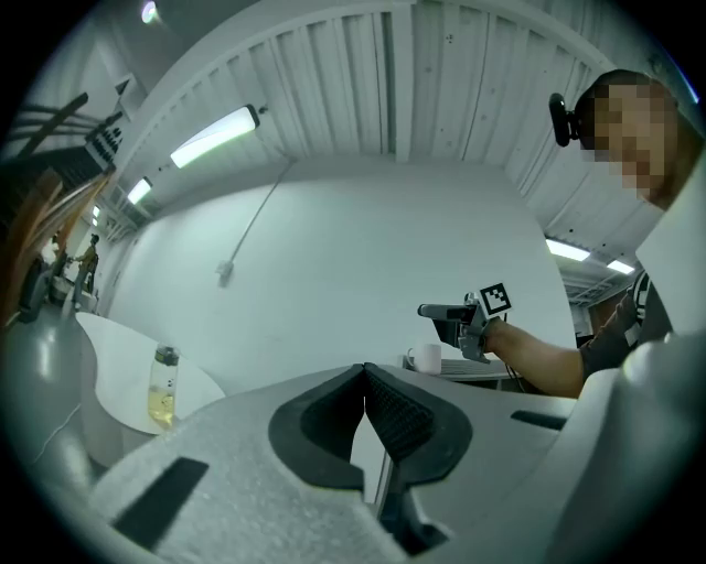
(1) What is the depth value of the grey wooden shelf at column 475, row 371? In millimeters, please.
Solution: Roughly 430 mm.
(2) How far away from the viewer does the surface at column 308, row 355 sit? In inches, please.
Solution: Roughly 24.7 in.
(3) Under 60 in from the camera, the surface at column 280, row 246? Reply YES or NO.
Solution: YES.
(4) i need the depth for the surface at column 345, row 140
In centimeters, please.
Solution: Roughly 120.4 cm.
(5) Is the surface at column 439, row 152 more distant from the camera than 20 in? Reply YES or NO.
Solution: YES.
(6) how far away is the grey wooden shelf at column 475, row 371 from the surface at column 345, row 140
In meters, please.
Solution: Roughly 1.776 m.
